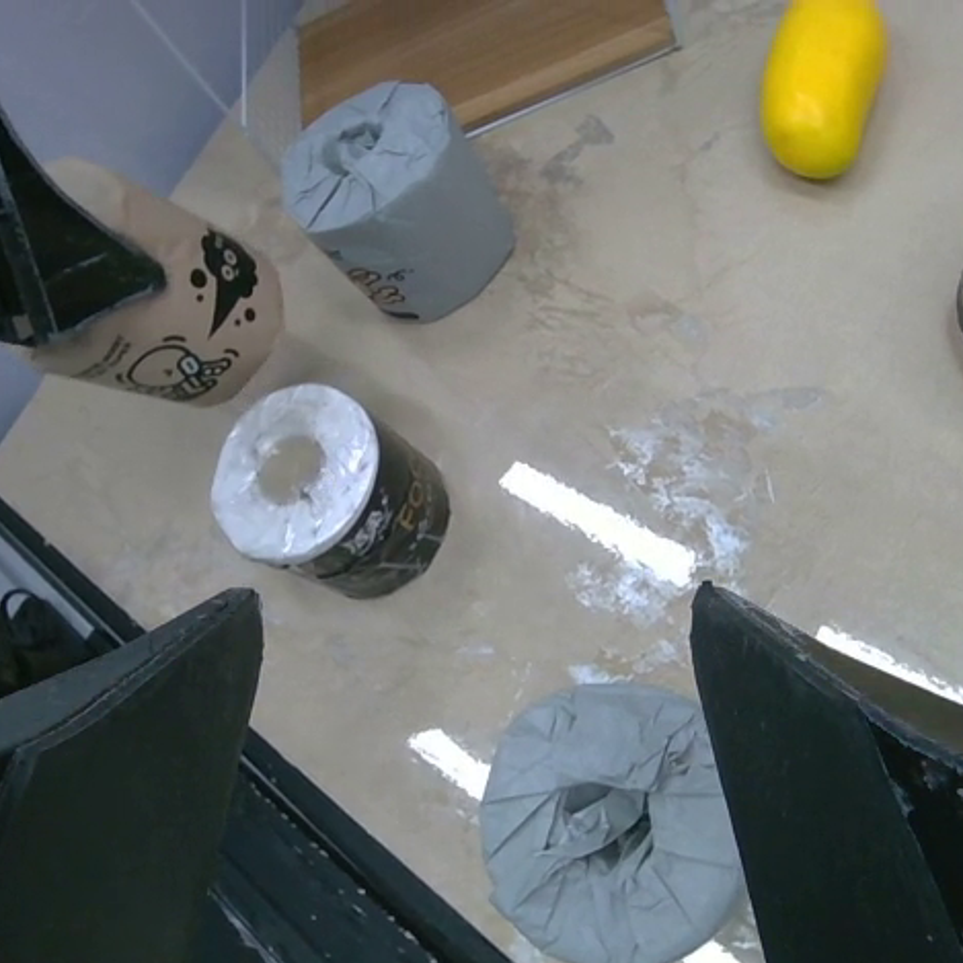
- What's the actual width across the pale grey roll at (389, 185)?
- roughly 106 millimeters
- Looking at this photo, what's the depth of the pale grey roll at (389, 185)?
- Maybe 446 millimeters.
